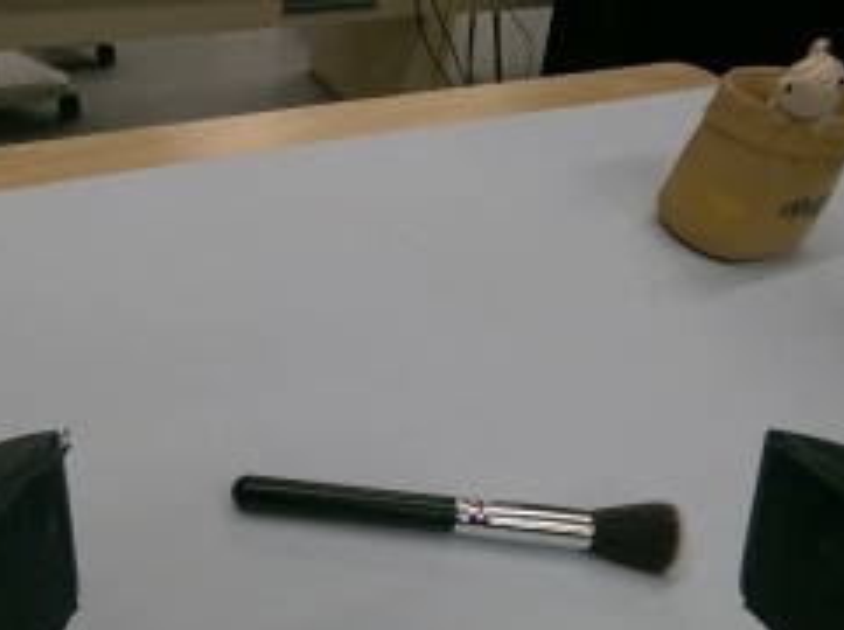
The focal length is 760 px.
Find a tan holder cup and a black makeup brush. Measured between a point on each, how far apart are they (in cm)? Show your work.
Tan holder cup: at (754, 176), depth ≈ 36.9 cm
Black makeup brush: at (632, 533), depth ≈ 24.5 cm
Gap across the image ≈ 19.1 cm
Depth gap = 36.9 − 24.5 = 12.4 cm
Distance = √(gap across the image² + depth gap²) = √(19.1² + 12.4²) = 22.8 cm
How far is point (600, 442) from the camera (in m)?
0.29
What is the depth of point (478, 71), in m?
1.69
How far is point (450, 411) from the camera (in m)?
0.30
